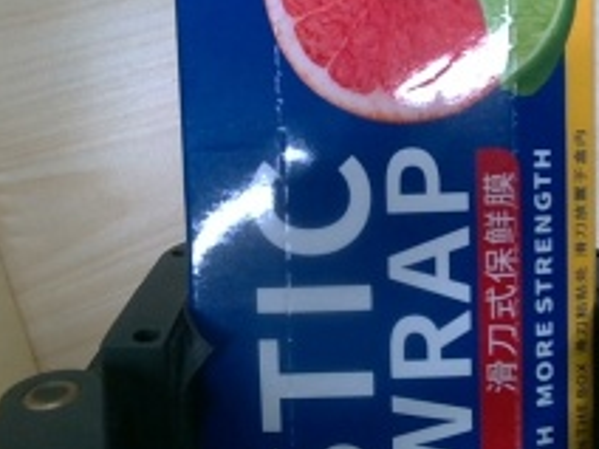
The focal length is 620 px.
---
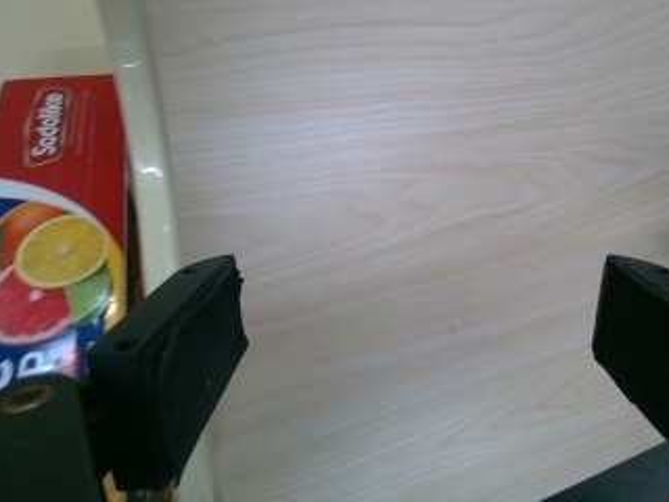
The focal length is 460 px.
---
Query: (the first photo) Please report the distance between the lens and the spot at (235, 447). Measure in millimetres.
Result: approximately 78 millimetres
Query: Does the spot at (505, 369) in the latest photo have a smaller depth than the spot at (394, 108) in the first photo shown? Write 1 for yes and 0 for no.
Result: 0
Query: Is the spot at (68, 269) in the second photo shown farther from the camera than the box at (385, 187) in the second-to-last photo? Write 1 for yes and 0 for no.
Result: 1
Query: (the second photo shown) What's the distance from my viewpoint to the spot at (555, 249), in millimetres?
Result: approximately 343 millimetres
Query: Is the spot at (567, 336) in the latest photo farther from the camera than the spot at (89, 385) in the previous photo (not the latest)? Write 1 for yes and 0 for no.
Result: 1
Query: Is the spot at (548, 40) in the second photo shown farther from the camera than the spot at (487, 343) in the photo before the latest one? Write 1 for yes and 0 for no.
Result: 1
